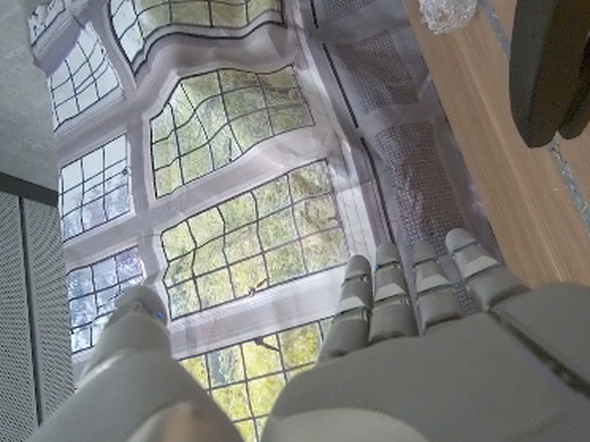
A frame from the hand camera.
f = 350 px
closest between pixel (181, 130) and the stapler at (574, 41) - The stapler at (574, 41).
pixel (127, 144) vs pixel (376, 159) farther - Pixel (127, 144).
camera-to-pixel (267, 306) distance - 0.555 m.
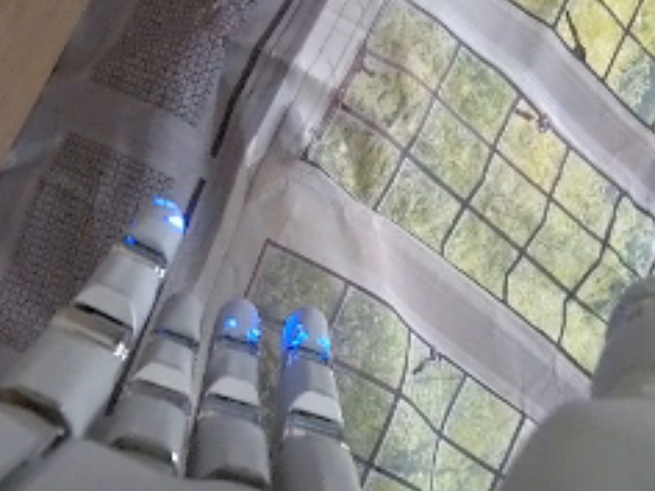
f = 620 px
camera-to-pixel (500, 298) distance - 0.536 m.
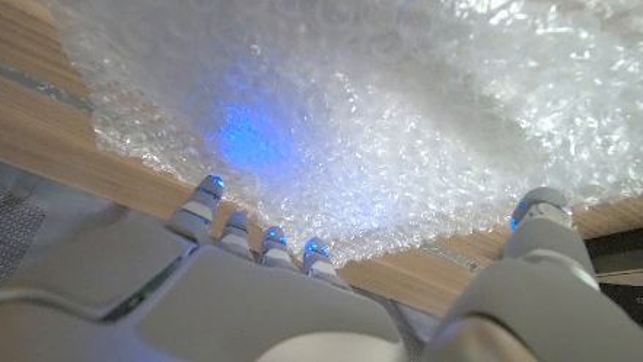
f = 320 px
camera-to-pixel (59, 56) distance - 0.190 m.
